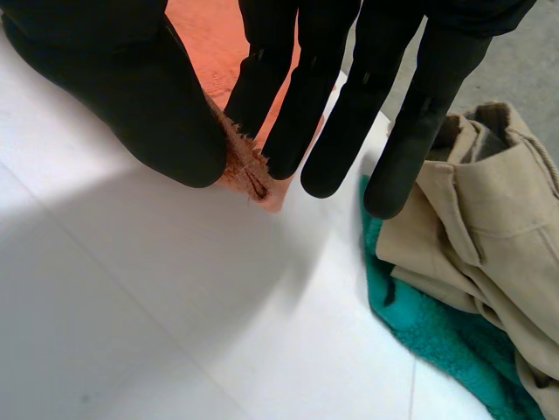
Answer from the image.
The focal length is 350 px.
**Question:** camera to the point at (x=157, y=360) distance pls
No need to be exact. Spell it out.
**Answer:** twelve centimetres

**Question:** camera to the point at (x=451, y=402) distance pls
No need to be exact. Spell it out.
**Answer:** twenty-one centimetres

**Question:** camera to the point at (x=285, y=204) distance pls
No need to be exact. Spell it out.
**Answer:** twenty-one centimetres

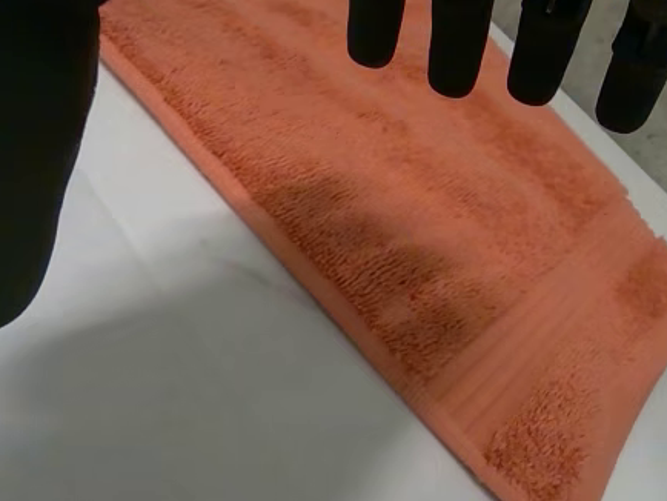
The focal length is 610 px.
**Question:** camera to the point at (x=274, y=458) distance pls
No need to be exact. Spell it out.
**Answer:** sixteen centimetres

**Question:** camera to the point at (x=557, y=423) distance pls
No need to be exact. Spell it out.
**Answer:** twenty-two centimetres

**Question:** camera to the point at (x=183, y=195) distance pls
No need to be exact. Spell it out.
**Answer:** twenty centimetres

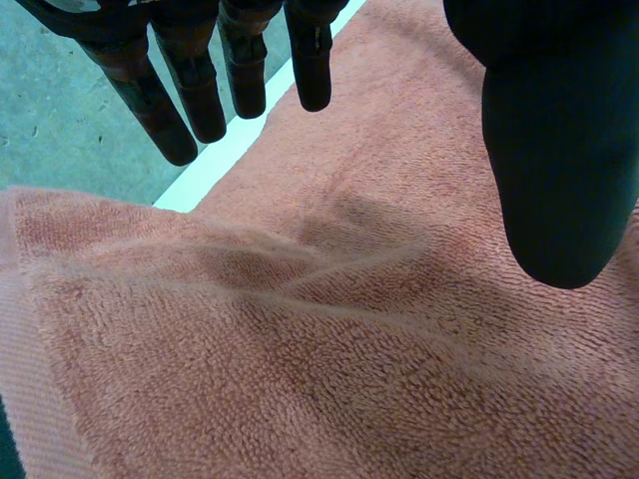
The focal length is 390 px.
**Question:** camera to the point at (x=94, y=154) distance pls
No need to be exact. Spell it out.
**Answer:** forty-nine centimetres

**Question:** camera to the point at (x=27, y=162) distance pls
No need to be exact. Spell it out.
**Answer:** forty-five centimetres

**Question:** camera to the point at (x=108, y=183) distance pls
No need to be exact. Spell it out.
**Answer:** fifty-one centimetres

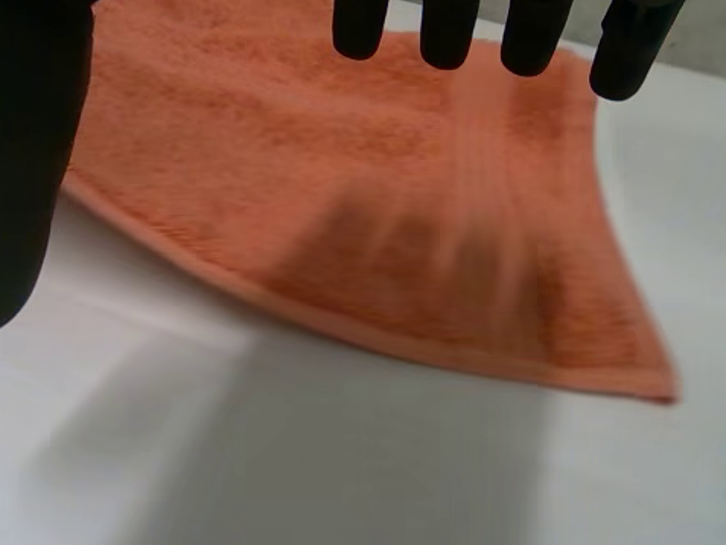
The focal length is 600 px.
**Question:** camera to the point at (x=668, y=286) distance pls
No need to be exact. Spell it out.
**Answer:** twenty-five centimetres

**Question:** camera to the point at (x=32, y=472) distance pls
No need to be exact. Spell it out.
**Answer:** fourteen centimetres

**Question:** camera to the point at (x=57, y=522) distance pls
No need to be exact. Spell it out.
**Answer:** thirteen centimetres

